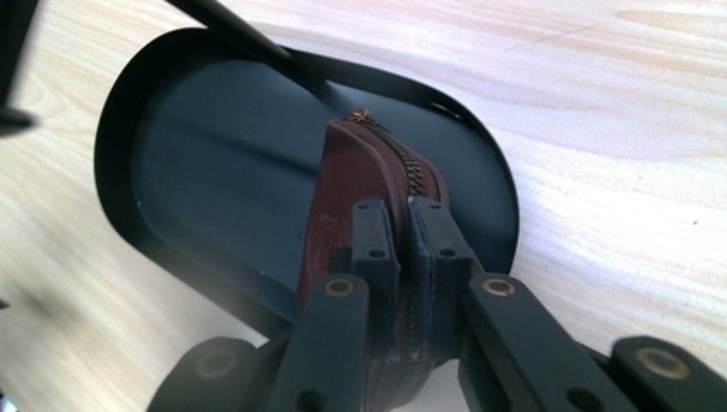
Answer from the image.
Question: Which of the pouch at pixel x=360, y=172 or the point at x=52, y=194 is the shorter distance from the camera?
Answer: the pouch at pixel x=360, y=172

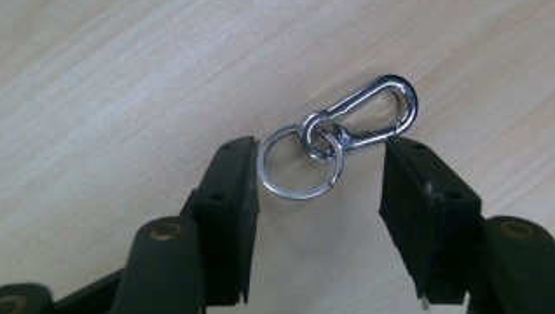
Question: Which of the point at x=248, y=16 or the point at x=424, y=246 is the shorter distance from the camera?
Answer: the point at x=424, y=246

